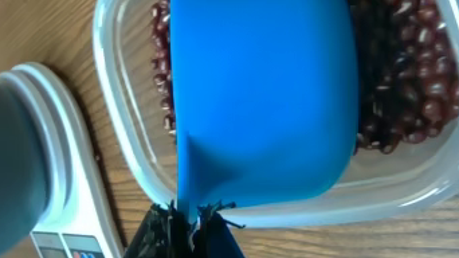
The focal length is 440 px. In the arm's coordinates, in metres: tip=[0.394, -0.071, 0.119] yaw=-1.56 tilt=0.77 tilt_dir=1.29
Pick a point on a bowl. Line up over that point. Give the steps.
Bowl: pixel (395, 183)
Where the gripper would land: (356, 134)
Error right in the picture ≈ 0.021 m
Error up in the picture ≈ -0.002 m
Picture right, in the arm's axes = (cos(yaw), sin(yaw)) = (cos(-1.56), sin(-1.56)) = (0.011, -1.000)
Picture up, in the arm's axes = (-sin(yaw), cos(yaw)) = (1.000, 0.011)
Move = error right · picture right + error up · picture up = 0.021 · (0.011, -1.000) + (-0.002) · (1.000, 0.011) = (-0.002, -0.021) m
New position = tip + move = (0.394, -0.071) + (-0.002, -0.021) = (0.392, -0.092) m
Length of the move = √((-0.002)² + (-0.021)²) = 0.021 m
Lined up before moving (within 0.02 m)? 0.021 ≥ 0.02, so no
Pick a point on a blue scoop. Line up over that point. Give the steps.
Blue scoop: pixel (263, 62)
Where the gripper would land: (356, 134)
Error right in the picture ≈ -0.006 m
Error up in the picture ≈ 0.033 m
Picture right, in the arm's axes = (cos(yaw), sin(yaw)) = (cos(-1.56), sin(-1.56)) = (0.011, -1.000)
Picture up, in the arm's axes = (-sin(yaw), cos(yaw)) = (1.000, 0.011)
Move = error right · picture right + error up · picture up = -0.006 · (0.011, -1.000) + 0.033 · (1.000, 0.011) = (0.033, 0.006) m
New position = tip + move = (0.394, -0.071) + (0.033, 0.006) = (0.427, -0.065) m
Length of the move = √(0.033² + 0.006²) = 0.034 m
Lined up before moving (within 0.02 m)? 0.034 ≥ 0.02, so no
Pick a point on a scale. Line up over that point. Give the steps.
Scale: pixel (75, 237)
Where the gripper would land: (356, 134)
Error right in the picture ≈ -0.252 m
Error up in the picture ≈ -0.171 m
Picture right, in the arm's axes = (cos(yaw), sin(yaw)) = (cos(-1.56), sin(-1.56)) = (0.011, -1.000)
Picture up, in the arm's axes = (-sin(yaw), cos(yaw)) = (1.000, 0.011)
Move = error right · picture right + error up · picture up = -0.252 · (0.011, -1.000) + (-0.171) · (1.000, 0.011) = (-0.174, 0.250) m
New position = tip + move = (0.394, -0.071) + (-0.174, 0.250) = (0.220, 0.179) m
Length of the move = √((-0.174)² + 0.250²) = 0.305 m
Lined up before moving (within 0.02 m)? 0.305 ≥ 0.02, so no
